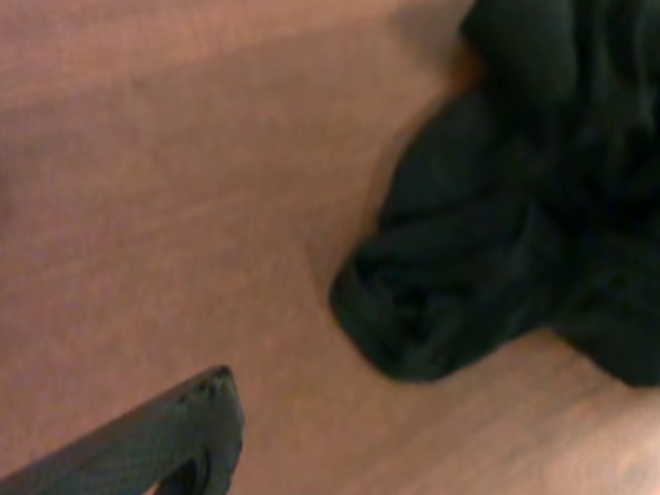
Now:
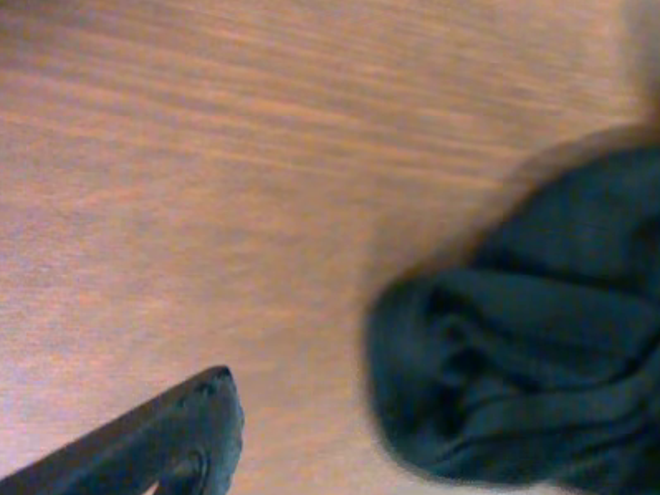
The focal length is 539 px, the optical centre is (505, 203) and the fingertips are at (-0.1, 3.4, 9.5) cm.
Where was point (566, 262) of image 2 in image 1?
[439, 201]
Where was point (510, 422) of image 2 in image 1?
[463, 317]
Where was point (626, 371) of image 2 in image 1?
[512, 242]
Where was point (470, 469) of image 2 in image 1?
[454, 362]
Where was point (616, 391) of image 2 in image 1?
[516, 257]
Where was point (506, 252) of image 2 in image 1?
[397, 216]
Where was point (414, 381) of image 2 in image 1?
[384, 328]
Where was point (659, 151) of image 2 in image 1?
[463, 100]
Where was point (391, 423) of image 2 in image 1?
[385, 364]
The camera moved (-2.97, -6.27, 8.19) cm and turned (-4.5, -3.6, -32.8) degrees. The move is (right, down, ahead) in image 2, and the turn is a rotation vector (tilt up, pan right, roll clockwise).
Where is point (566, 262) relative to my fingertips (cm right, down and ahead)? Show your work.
Same point in image 1: (439, 201)
Lens distortion: small
Corrected for the turn = (439, 201) rotated by (4.5, 3.6, 32.8) degrees = (494, 135)
Disparity in y = 135 − 262 = -127 px
Pixels from centre = 135 − 203 = -68 px
Depth = (focal length × move down − pixels from centre × move ahead) / disparity = (539 × (-6.27) − (-68) × 8.19) / (-127) = (-3379.53 − (-556.92)) / (-127) = -2822.61 / (-127) = 22.2 cm
Right of the camera = (x − centre x) × depth / focal length = (566 − 505) × 22.2 / 539 = 2.5 cm
Down from the camera = (y − centre y) × depth / focal length = (262 − 203) × 22.2 / 539 = 2.4 cm
Offset = (right, down, depth) − fingertips = (2.5, 2.4, 22.2) − (-0.1, 3.4, 9.5) = (2.6, -1.0, 12.7) cm
Would the fingertips close on that exact spot? no
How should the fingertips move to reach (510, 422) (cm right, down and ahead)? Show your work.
Same point in image 1: (463, 317)
Lens distortion: small
Corrected for the turn = (463, 317) rotated by (4.5, 3.6, 32.8) degrees = (453, 244)
Disparity in y = 244 − 422 = -178 px
Pixels from centre = 244 − 203 = 41 px
Depth = (focal length × move down − pixels from centre × move ahead) / disparity = (539 × (-6.27) − 41 × 8.19) / (-178) = (-3379.53 − 335.79) / (-178) = -3715.32 / (-178) = 20.9 cm
Right of the camera = (x − centre x) × depth / focal length = (510 − 505) × 20.9 / 539 = 0.2 cm
Down from the camera = (y − centre y) × depth / focal length = (422 − 203) × 20.9 / 539 = 8.5 cm
Offset = (right, down, depth) − fingertips = (0.2, 8.5, 20.9) − (-0.1, 3.4, 9.5) = (0.3, 5.1, 11.4) cm
Would the fingertips close on that exact spot? no
